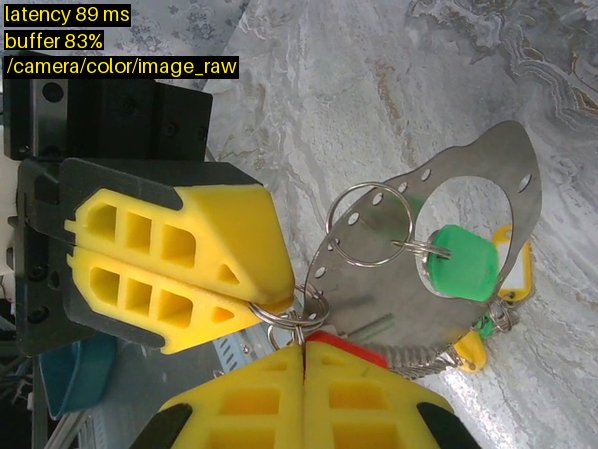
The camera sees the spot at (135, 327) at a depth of 10.9 cm.
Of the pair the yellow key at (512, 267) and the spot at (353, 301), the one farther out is the yellow key at (512, 267).
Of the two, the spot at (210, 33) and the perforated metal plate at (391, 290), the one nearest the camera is the perforated metal plate at (391, 290).
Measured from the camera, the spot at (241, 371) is 7.6 cm away.
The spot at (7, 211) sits 12.4 cm from the camera.
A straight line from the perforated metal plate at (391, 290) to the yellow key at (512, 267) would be 13.6 cm long.
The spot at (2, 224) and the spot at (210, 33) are 55.6 cm apart.
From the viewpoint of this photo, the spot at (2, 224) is 12.4 cm away.
